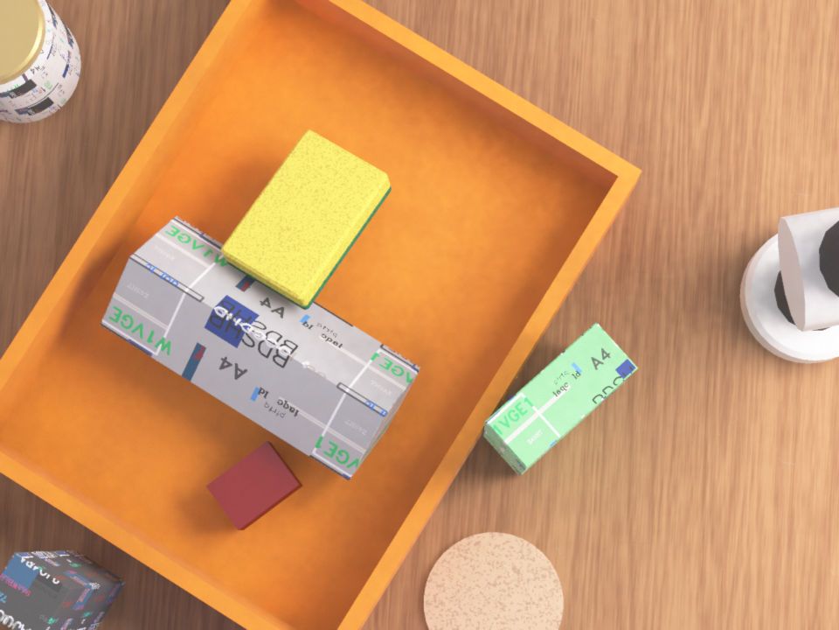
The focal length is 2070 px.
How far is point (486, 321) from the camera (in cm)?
146.4
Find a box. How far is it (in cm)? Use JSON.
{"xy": [558, 399], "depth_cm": 126.9}
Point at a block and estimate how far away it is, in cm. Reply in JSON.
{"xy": [254, 486], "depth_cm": 142.2}
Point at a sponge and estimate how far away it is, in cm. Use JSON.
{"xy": [307, 219], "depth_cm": 140.1}
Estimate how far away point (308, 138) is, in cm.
142.1
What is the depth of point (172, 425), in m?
1.462
